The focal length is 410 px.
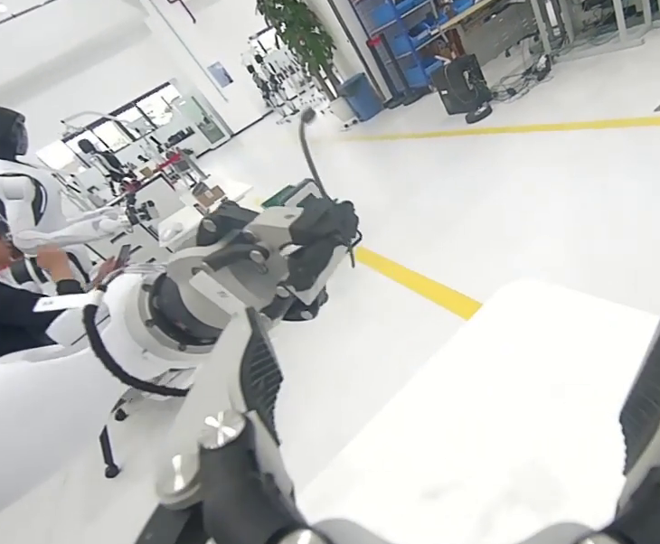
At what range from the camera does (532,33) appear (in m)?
3.699

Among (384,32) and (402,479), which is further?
(384,32)

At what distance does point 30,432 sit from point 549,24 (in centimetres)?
452.0

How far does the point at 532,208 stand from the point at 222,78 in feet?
18.523

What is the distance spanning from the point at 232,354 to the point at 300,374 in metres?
1.934

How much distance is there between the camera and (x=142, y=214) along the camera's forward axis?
2849mm

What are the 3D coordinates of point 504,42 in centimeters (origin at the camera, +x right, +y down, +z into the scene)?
(176.1, -235.3, 380.0)

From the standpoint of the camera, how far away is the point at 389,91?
506.1cm

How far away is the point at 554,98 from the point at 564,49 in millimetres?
1097

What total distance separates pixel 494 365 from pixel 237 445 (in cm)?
45.2

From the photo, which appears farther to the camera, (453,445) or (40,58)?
(40,58)

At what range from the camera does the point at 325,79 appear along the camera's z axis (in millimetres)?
5429

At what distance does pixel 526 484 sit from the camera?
341 millimetres

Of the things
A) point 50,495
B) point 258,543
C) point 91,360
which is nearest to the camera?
point 258,543

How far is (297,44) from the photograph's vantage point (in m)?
5.130

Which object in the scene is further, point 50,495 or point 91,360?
point 50,495

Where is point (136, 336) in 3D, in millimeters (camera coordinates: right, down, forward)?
(-123, 45, 330)

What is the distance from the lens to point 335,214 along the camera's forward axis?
0.225 m

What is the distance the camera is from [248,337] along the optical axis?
112mm

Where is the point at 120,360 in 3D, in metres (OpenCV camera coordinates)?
(-0.135, 0.062, 0.338)

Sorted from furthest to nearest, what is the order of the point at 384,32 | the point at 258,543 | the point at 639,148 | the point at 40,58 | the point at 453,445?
the point at 40,58
the point at 384,32
the point at 639,148
the point at 453,445
the point at 258,543

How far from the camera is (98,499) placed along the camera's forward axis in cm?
218.3

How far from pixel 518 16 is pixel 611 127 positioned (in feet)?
7.730
